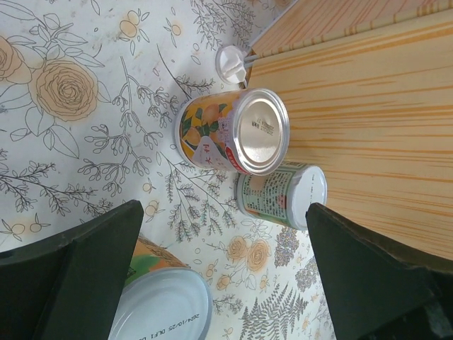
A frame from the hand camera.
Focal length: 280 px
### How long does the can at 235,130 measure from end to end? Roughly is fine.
Approximately 0.09 m

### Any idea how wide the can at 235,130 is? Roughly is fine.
Approximately 0.06 m

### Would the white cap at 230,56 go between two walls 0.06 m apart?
Yes

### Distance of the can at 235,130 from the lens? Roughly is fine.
Approximately 0.19 m

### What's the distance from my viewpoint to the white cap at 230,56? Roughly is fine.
Approximately 0.26 m

